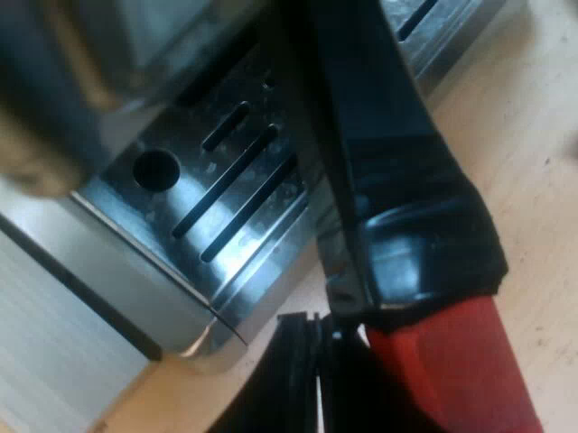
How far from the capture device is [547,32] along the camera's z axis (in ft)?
1.14

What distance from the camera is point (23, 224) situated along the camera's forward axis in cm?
21.6

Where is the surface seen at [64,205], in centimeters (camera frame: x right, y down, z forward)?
(-9.2, -1.0, 21.9)

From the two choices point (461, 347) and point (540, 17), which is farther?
point (540, 17)

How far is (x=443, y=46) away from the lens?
0.882 ft

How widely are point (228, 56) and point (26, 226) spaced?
11.1 centimetres

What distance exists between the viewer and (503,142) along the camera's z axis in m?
0.32

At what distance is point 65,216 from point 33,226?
0.50 inches

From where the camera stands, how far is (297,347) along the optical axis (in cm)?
9.9

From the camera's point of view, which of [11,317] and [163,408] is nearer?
[11,317]

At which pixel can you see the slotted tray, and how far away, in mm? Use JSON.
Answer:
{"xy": [225, 194], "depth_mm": 230}

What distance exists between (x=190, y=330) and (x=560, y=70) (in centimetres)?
27.8

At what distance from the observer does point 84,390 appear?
20.9 centimetres

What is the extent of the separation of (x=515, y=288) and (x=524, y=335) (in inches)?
1.00

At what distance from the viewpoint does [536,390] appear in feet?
0.96

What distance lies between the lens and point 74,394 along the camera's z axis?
20.8 centimetres

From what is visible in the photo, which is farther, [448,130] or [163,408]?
[448,130]

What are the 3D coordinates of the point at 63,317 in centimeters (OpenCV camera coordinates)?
(-9.0, 3.4, 21.3)

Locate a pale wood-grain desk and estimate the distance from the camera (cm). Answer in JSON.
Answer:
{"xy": [529, 153], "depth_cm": 32.4}
